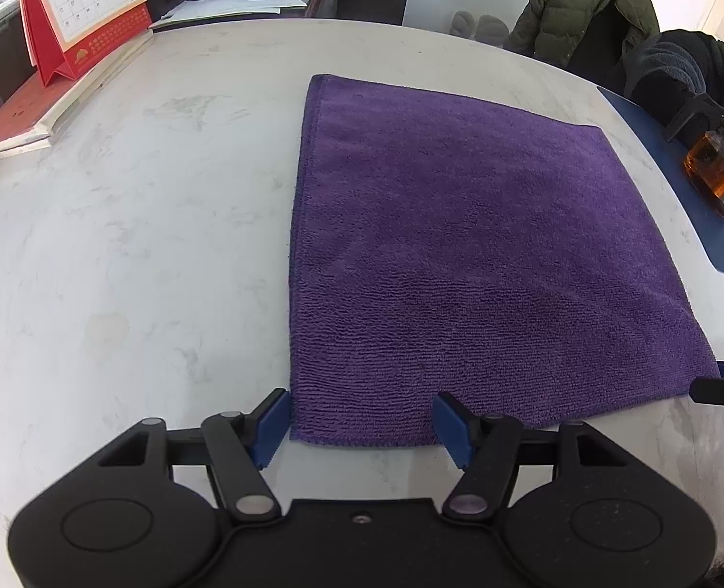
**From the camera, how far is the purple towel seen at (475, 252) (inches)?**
About 8.3in

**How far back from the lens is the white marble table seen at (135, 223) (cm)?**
About 19.9cm

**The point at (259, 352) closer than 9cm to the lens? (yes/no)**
No

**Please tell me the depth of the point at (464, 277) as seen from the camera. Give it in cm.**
About 20.1cm

